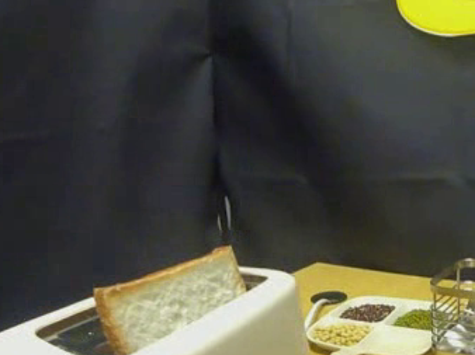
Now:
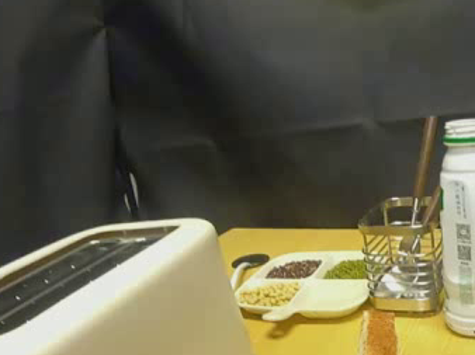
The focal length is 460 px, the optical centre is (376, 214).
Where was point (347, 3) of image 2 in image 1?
[443, 56]
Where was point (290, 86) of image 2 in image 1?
[385, 133]
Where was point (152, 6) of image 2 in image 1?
[257, 41]
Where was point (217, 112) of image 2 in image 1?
[313, 151]
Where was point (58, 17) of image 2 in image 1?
[164, 43]
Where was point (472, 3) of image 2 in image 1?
out of view
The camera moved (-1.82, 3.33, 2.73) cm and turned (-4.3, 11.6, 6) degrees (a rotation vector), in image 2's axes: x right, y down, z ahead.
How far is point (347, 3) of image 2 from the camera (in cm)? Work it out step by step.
In image 1: (443, 56)
Lens distortion: too large to triangulate
Estimated depth ≈ 68.5 cm
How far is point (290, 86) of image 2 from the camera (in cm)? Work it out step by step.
In image 1: (385, 133)
Lens distortion: too large to triangulate
Estimated depth ≈ 74.6 cm
